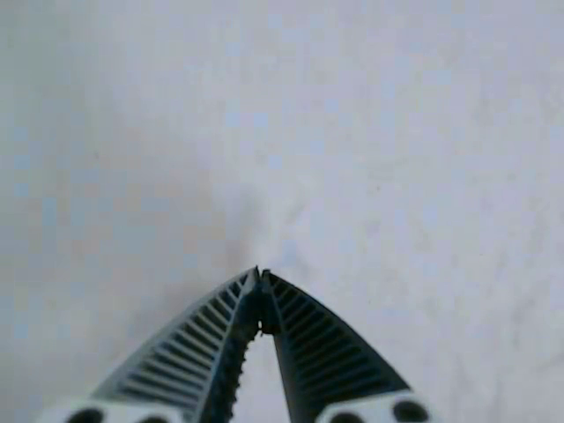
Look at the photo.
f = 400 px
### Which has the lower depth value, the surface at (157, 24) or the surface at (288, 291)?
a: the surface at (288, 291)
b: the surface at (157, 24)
a

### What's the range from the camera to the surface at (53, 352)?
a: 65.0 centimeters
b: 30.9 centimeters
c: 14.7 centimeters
c

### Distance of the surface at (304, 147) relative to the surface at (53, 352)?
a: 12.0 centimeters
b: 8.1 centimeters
a

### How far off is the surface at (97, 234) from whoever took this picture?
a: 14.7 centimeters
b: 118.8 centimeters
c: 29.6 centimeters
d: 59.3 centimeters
a

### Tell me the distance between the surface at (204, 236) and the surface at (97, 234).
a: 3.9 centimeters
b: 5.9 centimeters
a

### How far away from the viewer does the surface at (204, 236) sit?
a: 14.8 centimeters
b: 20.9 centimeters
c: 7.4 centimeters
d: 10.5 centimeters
a

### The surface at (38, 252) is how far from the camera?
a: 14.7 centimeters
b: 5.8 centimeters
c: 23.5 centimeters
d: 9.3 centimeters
a

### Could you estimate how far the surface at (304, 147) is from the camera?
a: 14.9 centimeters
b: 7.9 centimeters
a

